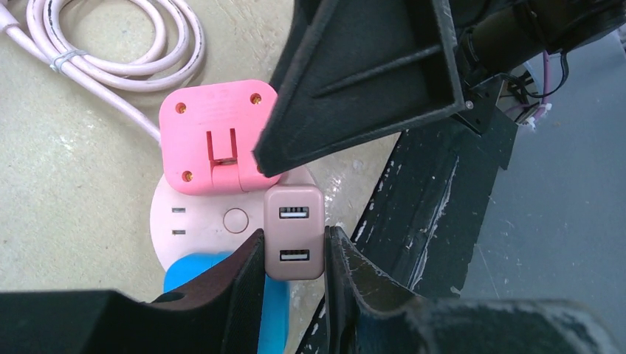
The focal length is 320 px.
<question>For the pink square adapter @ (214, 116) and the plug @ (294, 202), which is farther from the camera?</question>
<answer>pink square adapter</answer>
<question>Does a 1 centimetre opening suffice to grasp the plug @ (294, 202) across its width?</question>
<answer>No.</answer>
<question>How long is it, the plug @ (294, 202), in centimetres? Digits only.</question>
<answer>4.0</answer>
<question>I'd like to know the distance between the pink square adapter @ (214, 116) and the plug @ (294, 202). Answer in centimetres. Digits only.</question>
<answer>6.7</answer>
